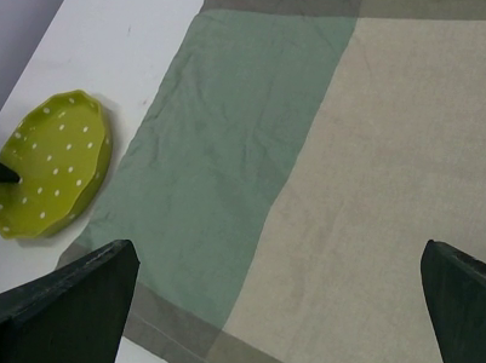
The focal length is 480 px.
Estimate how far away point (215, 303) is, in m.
0.41
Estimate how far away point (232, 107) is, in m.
0.49
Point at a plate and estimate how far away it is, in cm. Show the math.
Position in the image: (57, 149)
Opposite edges: (5, 236), (96, 100)
Apparent size = sqrt((96 - 5)**2 + (236 - 100)**2) = 164 px
True size ~ 19.2 cm
Distance = focal length * true size / apparent size = 480 * 19.2 / 164 = 56.2 cm
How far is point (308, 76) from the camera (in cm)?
46.0
